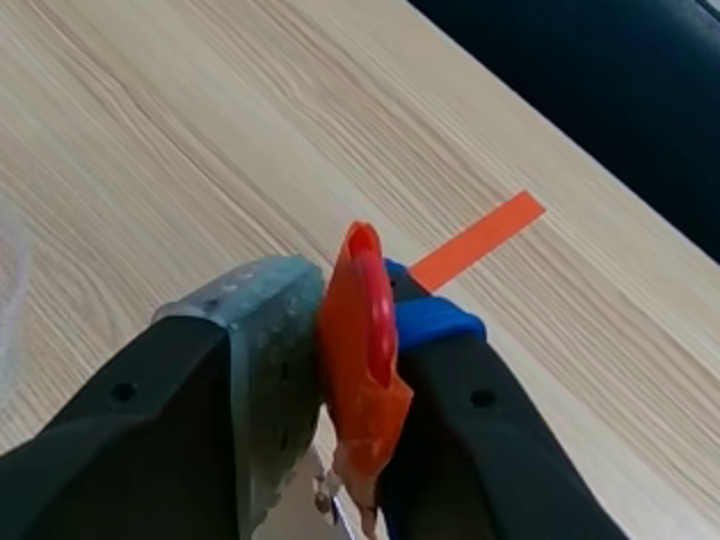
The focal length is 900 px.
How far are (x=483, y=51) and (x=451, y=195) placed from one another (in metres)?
0.151

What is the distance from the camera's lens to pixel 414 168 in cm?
54.7

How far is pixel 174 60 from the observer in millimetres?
562

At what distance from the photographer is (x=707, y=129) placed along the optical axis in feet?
1.852

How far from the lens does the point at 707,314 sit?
523mm

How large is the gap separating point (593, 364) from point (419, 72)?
0.231m

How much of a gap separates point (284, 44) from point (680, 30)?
259mm

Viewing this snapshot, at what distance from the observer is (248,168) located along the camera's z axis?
1.717ft

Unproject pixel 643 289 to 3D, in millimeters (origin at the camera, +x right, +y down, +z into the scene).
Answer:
(169, 12, 525)

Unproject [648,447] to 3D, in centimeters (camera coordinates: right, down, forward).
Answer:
(15.2, 9.4, 46.5)

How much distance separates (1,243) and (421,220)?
0.765 ft

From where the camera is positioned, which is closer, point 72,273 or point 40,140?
point 72,273

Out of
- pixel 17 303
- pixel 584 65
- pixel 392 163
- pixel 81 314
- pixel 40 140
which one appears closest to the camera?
pixel 17 303

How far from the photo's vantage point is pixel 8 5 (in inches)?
22.12

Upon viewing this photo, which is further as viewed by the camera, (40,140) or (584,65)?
(584,65)

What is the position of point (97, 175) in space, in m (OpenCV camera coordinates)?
(-0.144, -0.052, 0.500)

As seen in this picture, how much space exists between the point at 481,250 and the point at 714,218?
16.6 centimetres

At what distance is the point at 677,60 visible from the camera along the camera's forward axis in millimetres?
573

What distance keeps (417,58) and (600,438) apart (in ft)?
0.930

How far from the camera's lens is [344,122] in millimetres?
559

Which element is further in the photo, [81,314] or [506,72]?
[506,72]

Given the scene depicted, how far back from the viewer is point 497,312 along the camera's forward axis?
497mm

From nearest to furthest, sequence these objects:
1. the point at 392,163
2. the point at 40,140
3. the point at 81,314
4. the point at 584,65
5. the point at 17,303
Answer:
the point at 17,303, the point at 81,314, the point at 40,140, the point at 392,163, the point at 584,65
